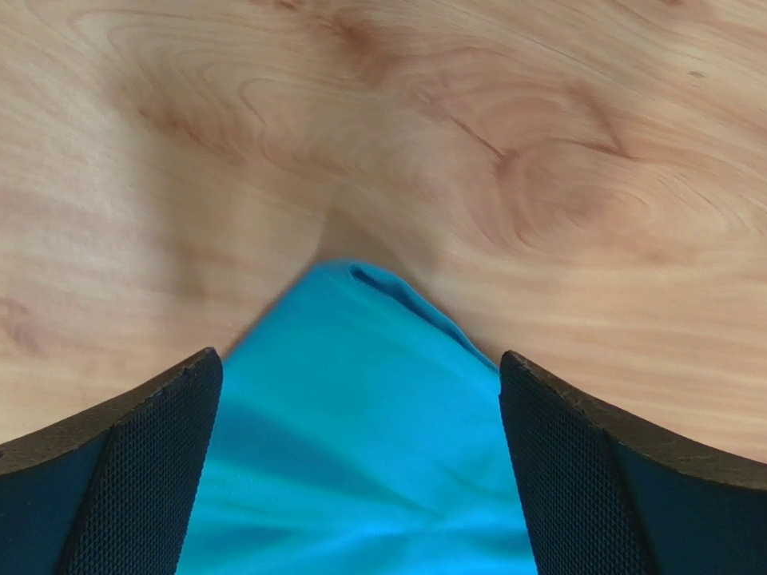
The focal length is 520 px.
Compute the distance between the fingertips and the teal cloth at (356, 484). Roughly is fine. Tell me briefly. Something like 8 centimetres.
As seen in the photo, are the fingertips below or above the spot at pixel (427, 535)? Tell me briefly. In the photo, the fingertips are above the spot at pixel (427, 535).
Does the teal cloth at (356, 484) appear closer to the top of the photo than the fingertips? No.
